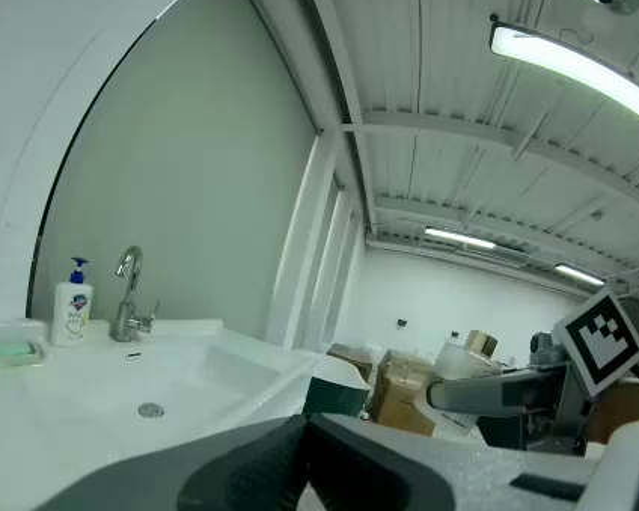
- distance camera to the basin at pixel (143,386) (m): 0.46
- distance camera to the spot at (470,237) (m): 3.46
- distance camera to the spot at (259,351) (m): 0.79
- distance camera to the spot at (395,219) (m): 4.32
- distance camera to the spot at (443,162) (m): 2.60
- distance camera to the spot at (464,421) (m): 0.15
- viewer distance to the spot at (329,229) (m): 2.99
